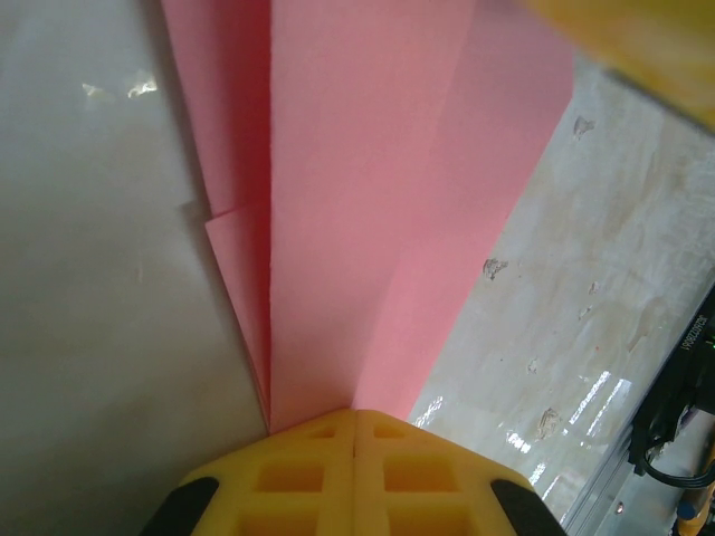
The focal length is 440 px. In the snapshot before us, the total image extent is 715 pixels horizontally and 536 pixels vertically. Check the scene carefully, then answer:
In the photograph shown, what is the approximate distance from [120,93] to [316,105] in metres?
0.025

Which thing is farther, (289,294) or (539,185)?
(539,185)

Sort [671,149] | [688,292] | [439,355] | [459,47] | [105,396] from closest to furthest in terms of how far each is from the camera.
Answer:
[105,396] → [459,47] → [439,355] → [671,149] → [688,292]

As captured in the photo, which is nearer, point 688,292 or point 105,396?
point 105,396

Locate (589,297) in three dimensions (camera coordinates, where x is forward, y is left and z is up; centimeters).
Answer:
(17.0, -9.3, -1.0)

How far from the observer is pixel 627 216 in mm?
174

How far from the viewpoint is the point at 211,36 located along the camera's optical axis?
52 mm

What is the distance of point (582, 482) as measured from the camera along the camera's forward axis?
24.7 centimetres

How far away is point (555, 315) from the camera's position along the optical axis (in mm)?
152

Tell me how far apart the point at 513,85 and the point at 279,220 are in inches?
2.48

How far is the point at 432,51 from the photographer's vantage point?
7.4 cm

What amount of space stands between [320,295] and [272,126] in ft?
0.092

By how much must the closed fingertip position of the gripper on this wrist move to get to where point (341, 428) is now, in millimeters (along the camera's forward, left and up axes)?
(-13, 2, 5)

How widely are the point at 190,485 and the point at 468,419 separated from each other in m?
0.090

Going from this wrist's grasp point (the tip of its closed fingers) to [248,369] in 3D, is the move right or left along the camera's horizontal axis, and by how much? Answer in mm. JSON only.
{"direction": "left", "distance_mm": 17}

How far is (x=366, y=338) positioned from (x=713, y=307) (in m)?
0.374

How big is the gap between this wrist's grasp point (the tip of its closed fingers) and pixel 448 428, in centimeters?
4.1

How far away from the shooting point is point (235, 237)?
0.061m

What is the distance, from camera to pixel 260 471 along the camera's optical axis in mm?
68

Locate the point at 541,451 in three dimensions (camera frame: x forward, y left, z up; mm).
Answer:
(183, -80, -76)

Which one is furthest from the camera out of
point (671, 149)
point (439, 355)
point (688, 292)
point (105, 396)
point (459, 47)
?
point (688, 292)

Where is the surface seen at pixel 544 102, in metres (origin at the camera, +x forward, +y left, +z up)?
(0.106, -0.047, 0.041)

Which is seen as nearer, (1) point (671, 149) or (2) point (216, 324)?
(2) point (216, 324)

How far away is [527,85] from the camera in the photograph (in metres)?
0.098

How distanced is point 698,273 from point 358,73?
34.1cm

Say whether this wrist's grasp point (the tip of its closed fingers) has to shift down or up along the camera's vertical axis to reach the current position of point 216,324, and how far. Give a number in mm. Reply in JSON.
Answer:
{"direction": "up", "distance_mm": 26}

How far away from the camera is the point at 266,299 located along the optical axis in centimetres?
6.7
